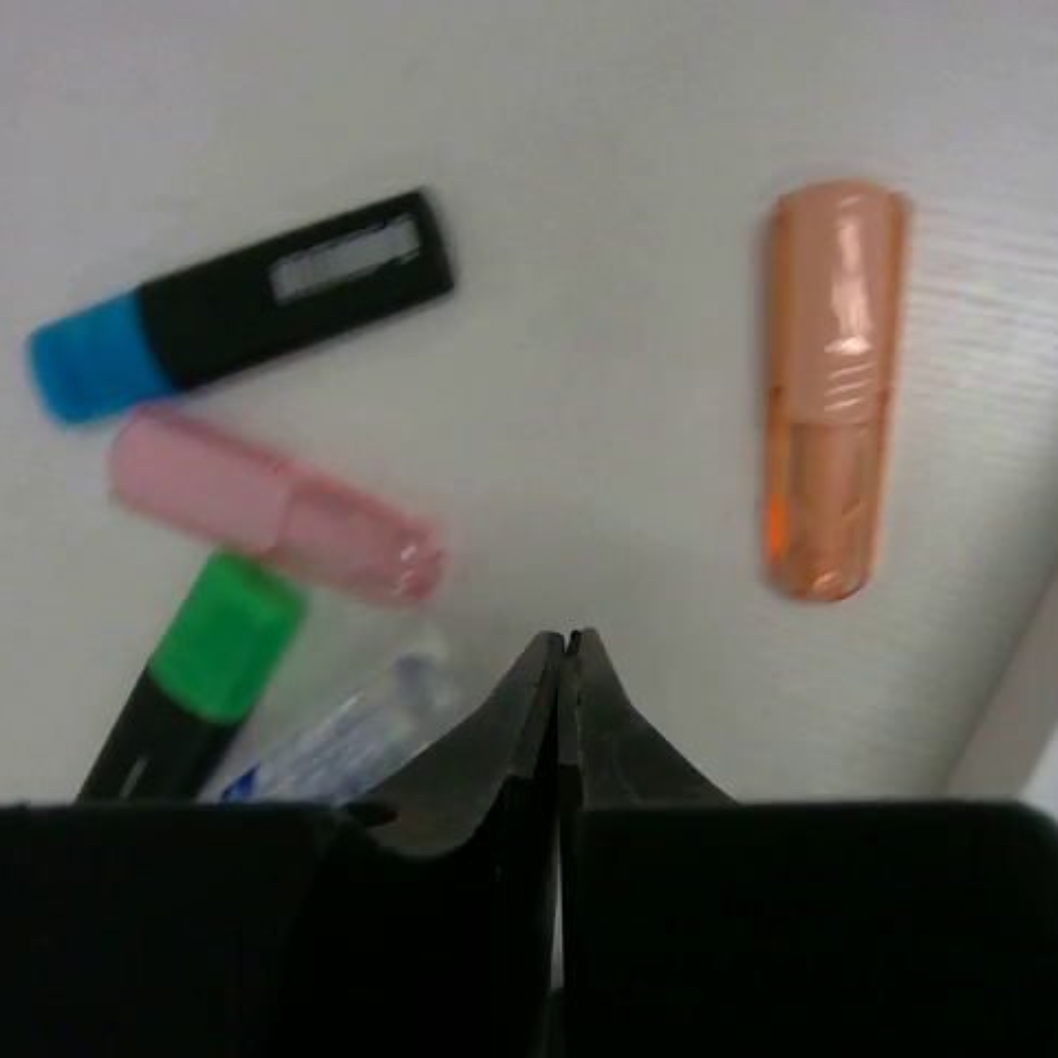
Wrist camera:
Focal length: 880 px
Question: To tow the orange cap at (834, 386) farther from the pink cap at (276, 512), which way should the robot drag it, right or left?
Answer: right

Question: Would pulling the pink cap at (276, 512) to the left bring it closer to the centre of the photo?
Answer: no

